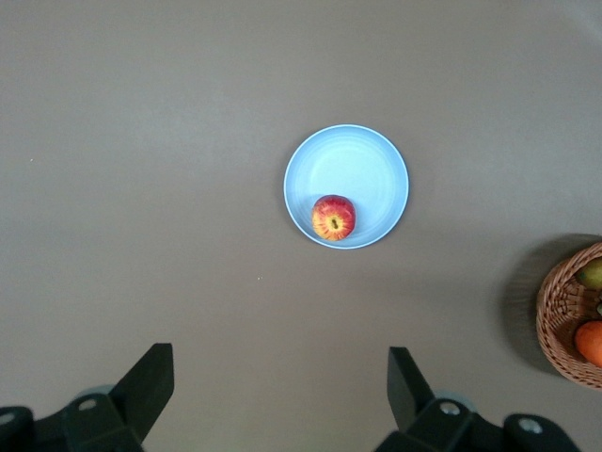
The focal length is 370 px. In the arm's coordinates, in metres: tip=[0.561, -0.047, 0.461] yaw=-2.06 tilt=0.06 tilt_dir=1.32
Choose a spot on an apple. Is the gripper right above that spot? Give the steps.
Apple: pixel (333, 212)
Going straight down, the gripper lands at: (315, 239)
Offset right in the image ≈ 0.030 m
Offset up in the image ≈ 0.048 m
Image right, in the arm's axes = (cos(yaw), sin(yaw)) = (cos(-2.06), sin(-2.06)) = (-0.470, -0.883)
Image up, in the arm's axes = (-sin(yaw), cos(yaw)) = (0.883, -0.470)
Move = offset right × image right + offset up × image up = 0.030 × (-0.470, -0.883) + 0.048 × (0.883, -0.470) = (0.028, -0.049) m
Target = tip + move = (0.561, -0.047) + (0.028, -0.049) = (0.589, -0.096) m
Length of the move = √(0.028² + (-0.049)²) = 0.056 m
Lined up (within 0.02 m)? 0.056 ≥ 0.02, so no
